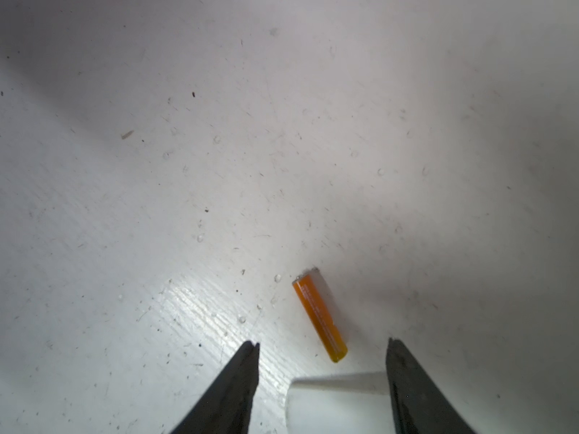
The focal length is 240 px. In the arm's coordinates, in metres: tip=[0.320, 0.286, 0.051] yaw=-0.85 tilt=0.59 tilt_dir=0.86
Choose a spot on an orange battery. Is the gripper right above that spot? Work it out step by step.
Orange battery: at (320, 317)
Spot straight below the gripper: (325, 325)
Offset right in the image: about -0.002 m
Offset up in the image: about 0.003 m
Image right, in the arm's axes = (cos(yaw), sin(yaw)) = (cos(-0.85), sin(-0.85)) = (0.660, -0.751)
Image up, in the arm's axes = (-sin(yaw), cos(yaw)) = (0.751, 0.660)
Move = offset right * image right + offset up * image up = -0.002 * (0.660, -0.751) + 0.003 * (0.751, 0.660) = (0.001, 0.003) m
New position = tip + move = (0.320, 0.286) + (0.001, 0.003) = (0.321, 0.289) m
Distance to move = sqrt(0.001^2 + 0.003^2) = 0.003 m
Lined up (within 0.02 m)? 0.003 < 0.02, so yes
